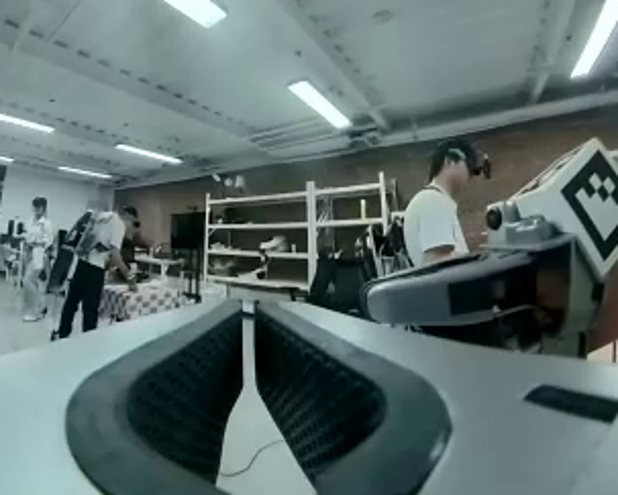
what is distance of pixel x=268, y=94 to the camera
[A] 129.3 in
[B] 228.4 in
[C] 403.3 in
[A] 129.3 in
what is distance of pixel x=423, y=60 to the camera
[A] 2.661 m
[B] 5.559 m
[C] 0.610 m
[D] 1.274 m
[A] 2.661 m
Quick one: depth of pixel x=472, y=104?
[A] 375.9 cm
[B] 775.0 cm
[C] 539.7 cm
[A] 375.9 cm
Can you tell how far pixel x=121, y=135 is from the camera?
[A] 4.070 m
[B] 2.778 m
[A] 4.070 m
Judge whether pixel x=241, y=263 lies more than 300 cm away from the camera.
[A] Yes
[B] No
[A] Yes
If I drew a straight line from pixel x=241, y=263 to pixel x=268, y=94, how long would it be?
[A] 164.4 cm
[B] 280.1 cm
[B] 280.1 cm
